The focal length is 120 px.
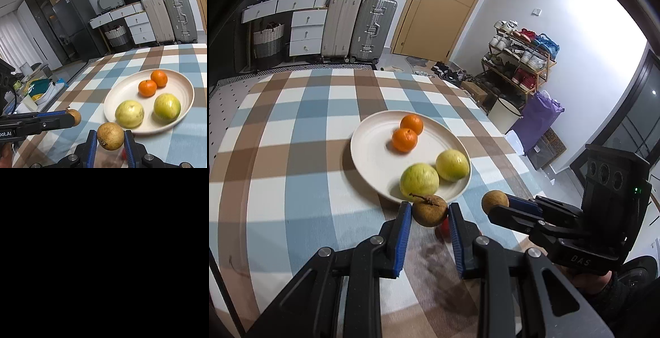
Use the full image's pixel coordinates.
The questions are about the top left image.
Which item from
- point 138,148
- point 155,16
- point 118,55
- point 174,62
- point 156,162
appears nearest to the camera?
point 156,162

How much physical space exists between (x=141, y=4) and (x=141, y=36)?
520mm

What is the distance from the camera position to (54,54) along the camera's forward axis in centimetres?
313.5

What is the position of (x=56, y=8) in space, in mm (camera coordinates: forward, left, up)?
(2028, 944, 1561)

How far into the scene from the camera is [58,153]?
0.241m

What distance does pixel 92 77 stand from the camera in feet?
1.689

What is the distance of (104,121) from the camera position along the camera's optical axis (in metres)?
0.271

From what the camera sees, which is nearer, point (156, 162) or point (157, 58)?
point (156, 162)

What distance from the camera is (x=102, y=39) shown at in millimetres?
2321

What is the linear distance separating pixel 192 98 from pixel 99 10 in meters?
2.577

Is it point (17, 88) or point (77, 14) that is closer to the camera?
point (17, 88)

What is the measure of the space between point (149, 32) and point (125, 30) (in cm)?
43.4

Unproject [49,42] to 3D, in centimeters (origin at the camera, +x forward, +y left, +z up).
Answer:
(291.3, 138.9, 110.9)

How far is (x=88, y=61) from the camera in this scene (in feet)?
8.227

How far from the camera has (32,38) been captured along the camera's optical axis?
302.7 centimetres

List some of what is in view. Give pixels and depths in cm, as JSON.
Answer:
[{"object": "plate", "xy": [190, 85], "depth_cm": 20.5}]

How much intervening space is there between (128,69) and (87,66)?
1.956m

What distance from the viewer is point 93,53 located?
2.392m
